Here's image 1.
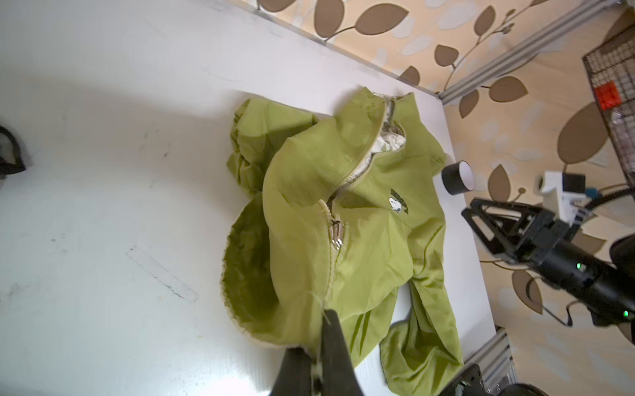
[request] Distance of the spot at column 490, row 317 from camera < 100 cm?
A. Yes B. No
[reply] A. Yes
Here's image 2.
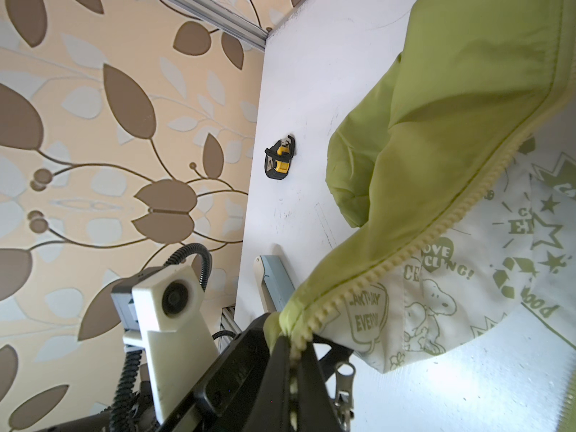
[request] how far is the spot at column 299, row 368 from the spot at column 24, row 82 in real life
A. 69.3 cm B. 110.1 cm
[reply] A. 69.3 cm
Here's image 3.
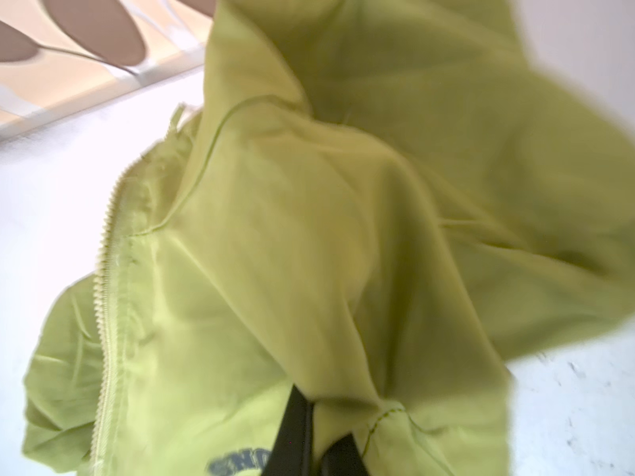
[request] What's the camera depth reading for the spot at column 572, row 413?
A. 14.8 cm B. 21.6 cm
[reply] A. 14.8 cm
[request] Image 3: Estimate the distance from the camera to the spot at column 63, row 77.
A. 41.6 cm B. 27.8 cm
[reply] B. 27.8 cm
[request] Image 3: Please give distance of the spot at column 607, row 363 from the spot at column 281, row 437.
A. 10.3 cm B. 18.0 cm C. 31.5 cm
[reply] B. 18.0 cm
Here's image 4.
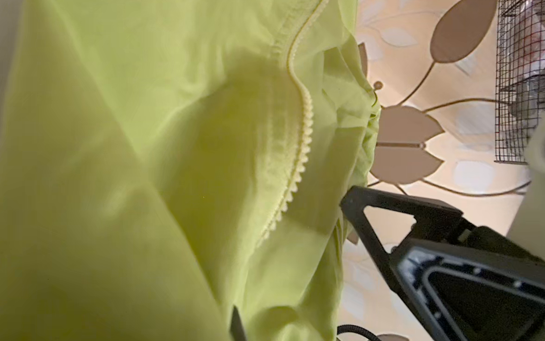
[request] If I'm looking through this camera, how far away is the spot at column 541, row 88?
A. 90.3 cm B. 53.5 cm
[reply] B. 53.5 cm
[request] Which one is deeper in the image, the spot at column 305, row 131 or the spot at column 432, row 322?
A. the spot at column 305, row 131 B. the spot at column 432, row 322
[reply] B. the spot at column 432, row 322
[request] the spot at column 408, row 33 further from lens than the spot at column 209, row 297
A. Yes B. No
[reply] A. Yes
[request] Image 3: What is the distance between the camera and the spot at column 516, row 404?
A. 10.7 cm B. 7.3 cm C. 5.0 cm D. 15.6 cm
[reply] D. 15.6 cm
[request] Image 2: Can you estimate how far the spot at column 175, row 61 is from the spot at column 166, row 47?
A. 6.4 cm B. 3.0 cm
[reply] B. 3.0 cm
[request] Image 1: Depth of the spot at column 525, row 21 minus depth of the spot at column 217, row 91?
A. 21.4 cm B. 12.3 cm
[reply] A. 21.4 cm
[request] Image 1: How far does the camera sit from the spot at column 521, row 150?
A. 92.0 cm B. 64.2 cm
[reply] B. 64.2 cm
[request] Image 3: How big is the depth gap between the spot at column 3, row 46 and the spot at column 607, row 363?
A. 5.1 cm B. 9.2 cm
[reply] B. 9.2 cm
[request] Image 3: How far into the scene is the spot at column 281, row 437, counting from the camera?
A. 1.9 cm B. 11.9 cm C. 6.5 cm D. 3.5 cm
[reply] C. 6.5 cm
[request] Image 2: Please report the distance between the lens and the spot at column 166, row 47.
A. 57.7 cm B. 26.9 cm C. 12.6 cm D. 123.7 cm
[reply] A. 57.7 cm
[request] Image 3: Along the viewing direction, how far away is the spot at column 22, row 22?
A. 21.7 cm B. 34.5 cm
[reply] A. 21.7 cm
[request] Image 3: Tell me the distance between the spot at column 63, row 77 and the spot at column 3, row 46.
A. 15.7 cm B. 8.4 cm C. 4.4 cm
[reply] C. 4.4 cm
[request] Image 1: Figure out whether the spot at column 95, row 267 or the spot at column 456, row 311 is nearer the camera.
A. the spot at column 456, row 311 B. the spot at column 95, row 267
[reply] B. the spot at column 95, row 267
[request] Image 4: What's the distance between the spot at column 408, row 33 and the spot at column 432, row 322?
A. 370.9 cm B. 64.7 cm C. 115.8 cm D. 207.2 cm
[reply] B. 64.7 cm
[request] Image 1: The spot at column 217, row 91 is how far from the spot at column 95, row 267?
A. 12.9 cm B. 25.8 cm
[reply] B. 25.8 cm
